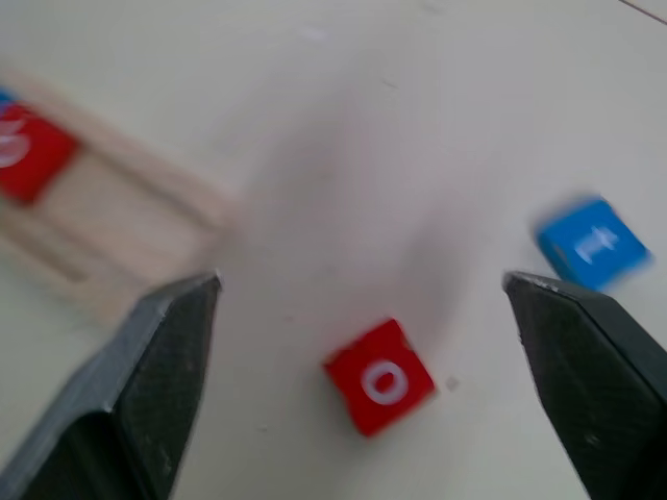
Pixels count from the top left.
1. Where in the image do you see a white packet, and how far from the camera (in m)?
no white packet in view
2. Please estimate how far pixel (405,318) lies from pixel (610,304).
around 0.084 m
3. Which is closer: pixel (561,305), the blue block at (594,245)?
pixel (561,305)
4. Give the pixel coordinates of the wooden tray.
(115,245)
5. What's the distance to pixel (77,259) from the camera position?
around 0.150 m
